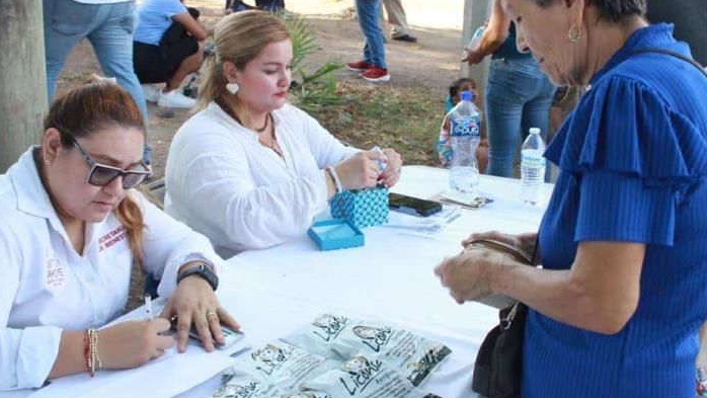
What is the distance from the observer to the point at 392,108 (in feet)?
24.3

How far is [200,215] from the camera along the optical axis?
2531 mm

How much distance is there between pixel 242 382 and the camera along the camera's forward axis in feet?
5.12

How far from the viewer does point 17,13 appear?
262 centimetres

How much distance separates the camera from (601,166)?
1.21 m

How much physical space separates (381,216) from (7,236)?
129 centimetres

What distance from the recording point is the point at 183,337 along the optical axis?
5.76 ft

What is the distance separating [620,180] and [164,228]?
1313 mm

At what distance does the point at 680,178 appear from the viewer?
3.92ft

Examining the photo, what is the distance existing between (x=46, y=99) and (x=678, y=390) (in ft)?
7.61

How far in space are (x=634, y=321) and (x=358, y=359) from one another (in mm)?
546

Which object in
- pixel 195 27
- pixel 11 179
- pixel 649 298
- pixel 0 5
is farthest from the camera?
pixel 195 27

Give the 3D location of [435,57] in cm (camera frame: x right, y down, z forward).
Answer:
(106, -184, 1024)

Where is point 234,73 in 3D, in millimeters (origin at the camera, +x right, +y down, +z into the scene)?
(-407, -430, 2692)

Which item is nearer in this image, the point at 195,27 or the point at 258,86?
the point at 258,86

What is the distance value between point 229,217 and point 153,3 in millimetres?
4834

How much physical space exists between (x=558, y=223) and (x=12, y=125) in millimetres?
2069

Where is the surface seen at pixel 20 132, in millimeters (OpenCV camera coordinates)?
(-1163, -234, 2748)

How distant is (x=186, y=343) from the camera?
1755mm

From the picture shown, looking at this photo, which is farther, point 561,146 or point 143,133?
point 143,133

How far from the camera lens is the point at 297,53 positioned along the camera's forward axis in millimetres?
7070

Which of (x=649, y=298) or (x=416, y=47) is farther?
(x=416, y=47)

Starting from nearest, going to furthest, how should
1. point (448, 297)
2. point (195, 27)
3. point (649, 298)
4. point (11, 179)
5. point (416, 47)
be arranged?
point (649, 298) < point (11, 179) < point (448, 297) < point (195, 27) < point (416, 47)
